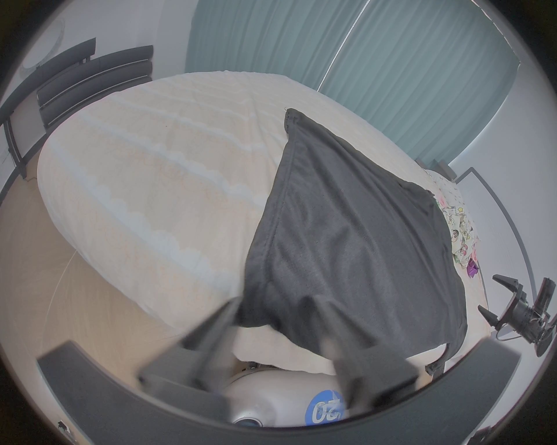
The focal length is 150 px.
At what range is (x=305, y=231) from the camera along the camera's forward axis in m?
0.136

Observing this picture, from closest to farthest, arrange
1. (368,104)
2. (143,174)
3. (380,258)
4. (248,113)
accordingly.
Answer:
(143,174)
(380,258)
(248,113)
(368,104)

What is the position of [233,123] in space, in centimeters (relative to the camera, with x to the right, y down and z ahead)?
(-6.9, -15.6, 20.5)

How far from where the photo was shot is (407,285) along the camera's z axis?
6.09 inches

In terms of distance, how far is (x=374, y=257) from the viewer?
14.9 cm

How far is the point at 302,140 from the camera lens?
23.7 centimetres

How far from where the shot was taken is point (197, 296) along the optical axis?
0.294ft

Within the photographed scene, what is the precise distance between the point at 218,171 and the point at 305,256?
11.9 cm

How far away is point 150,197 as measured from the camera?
0.105 m

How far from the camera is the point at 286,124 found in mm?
250

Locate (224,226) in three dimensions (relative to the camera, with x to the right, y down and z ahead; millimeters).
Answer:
(-42, 3, 117)

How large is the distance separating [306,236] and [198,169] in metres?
0.124

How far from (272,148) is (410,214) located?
31.9 cm

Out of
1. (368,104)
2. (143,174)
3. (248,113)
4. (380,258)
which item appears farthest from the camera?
(368,104)

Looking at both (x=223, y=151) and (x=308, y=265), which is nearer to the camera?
(x=308, y=265)

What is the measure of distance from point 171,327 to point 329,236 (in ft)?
0.495

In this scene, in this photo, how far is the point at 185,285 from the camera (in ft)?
0.294

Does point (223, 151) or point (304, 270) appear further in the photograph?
point (223, 151)

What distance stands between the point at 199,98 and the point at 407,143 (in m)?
1.927

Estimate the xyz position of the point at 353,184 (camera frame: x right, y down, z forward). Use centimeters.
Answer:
(12.0, -6.0, 21.8)

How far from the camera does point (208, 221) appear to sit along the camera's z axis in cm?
11.5

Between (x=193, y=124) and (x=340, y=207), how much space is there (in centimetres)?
22.8

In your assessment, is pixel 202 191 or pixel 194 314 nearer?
pixel 194 314
